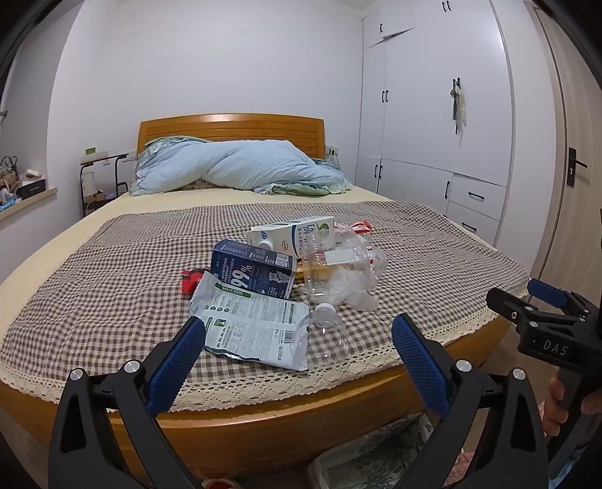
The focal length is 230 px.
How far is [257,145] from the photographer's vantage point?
4.405 ft

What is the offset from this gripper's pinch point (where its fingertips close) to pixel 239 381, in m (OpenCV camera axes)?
(-0.066, 0.114, 0.103)

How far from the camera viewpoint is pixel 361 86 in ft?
6.502

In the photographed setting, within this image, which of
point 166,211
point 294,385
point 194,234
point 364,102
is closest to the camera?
point 294,385

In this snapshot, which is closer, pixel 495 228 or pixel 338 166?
pixel 495 228

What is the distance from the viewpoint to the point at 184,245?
20.91 inches

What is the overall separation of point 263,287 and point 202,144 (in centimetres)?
151.4

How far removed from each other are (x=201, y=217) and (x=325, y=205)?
540 millimetres

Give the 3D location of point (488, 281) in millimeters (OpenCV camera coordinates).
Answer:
(503, 77, 452)

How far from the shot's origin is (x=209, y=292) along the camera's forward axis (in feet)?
1.081

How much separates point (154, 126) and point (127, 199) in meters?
0.883

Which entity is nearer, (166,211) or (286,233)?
(286,233)

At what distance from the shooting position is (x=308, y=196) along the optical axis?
1231 millimetres

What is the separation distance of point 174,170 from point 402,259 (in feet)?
4.679

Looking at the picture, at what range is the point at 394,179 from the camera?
1822mm

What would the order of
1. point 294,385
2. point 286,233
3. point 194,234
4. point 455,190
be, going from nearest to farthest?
point 294,385 → point 286,233 → point 194,234 → point 455,190

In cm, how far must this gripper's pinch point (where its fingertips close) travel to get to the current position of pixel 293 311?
21.5

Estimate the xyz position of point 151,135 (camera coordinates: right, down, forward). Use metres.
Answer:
(-1.263, -1.023, 1.555)

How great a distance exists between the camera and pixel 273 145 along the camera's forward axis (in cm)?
135.7

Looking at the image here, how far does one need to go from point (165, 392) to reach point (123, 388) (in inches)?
0.79

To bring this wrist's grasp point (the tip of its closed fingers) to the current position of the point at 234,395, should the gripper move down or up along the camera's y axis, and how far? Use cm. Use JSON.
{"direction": "down", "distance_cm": 12.6}

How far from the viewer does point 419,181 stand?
1.539 m

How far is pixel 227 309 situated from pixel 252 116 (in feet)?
6.521

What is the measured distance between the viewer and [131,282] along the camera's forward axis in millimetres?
383

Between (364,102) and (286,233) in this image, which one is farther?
(364,102)

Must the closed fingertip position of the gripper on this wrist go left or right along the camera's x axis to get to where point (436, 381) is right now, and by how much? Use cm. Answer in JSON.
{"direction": "right", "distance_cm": 5.5}

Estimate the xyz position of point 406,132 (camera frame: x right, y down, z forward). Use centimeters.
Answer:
(89.4, -97.0, 155.3)
